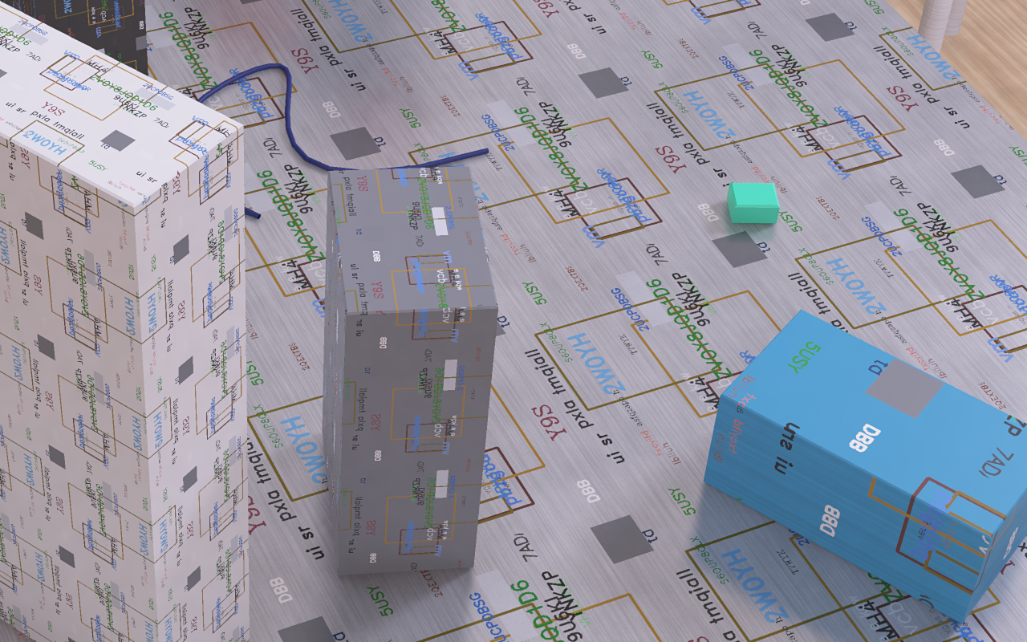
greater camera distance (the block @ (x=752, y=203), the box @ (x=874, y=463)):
block
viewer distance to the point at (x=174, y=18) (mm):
1286
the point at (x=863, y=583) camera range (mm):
1010
